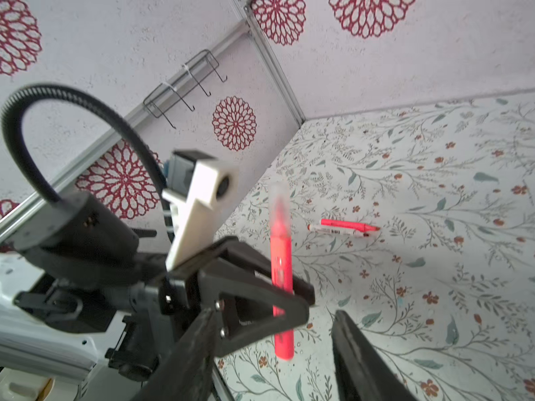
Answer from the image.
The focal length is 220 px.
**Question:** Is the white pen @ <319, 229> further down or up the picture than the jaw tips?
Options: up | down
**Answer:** up

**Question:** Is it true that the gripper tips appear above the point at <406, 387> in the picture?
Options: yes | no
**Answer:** yes

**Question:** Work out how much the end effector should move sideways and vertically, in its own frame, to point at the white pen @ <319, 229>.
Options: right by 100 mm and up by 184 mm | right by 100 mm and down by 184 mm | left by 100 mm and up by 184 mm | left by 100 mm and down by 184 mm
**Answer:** right by 100 mm and down by 184 mm

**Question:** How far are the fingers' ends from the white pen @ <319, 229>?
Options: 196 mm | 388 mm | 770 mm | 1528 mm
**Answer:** 388 mm

